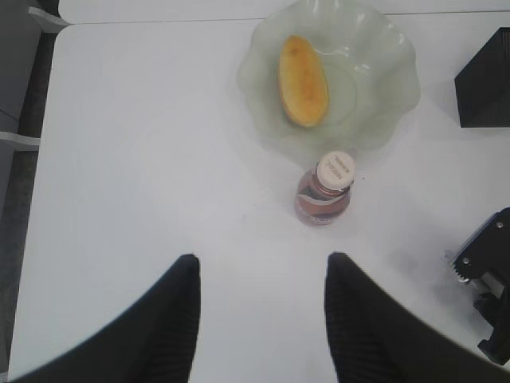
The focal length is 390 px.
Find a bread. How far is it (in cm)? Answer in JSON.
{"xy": [304, 85], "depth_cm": 46.4}
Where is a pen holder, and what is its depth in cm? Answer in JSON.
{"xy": [482, 84], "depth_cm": 45.7}
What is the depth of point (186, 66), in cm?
55.1
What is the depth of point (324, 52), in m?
0.54
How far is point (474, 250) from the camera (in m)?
0.34
